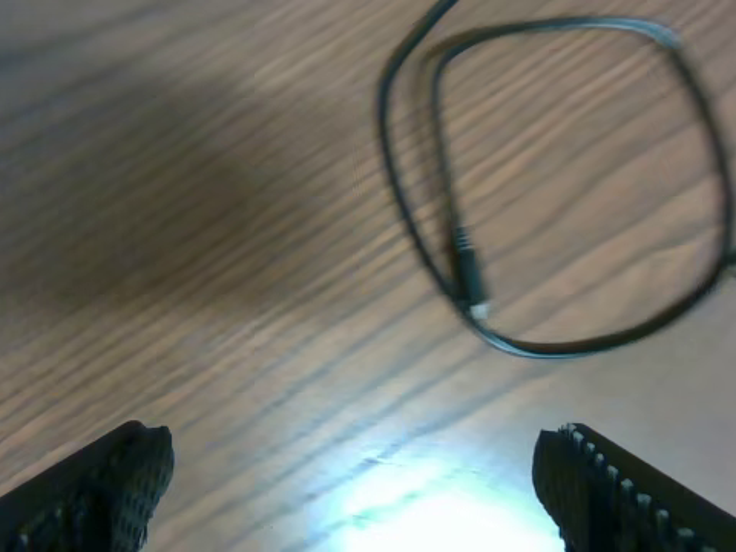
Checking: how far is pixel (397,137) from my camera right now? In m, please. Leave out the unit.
0.205

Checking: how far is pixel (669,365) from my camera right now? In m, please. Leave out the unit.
0.221

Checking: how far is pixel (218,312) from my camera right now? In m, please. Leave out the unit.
0.185

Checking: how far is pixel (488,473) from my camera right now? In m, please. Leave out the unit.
0.201

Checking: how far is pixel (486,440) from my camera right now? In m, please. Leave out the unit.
0.202

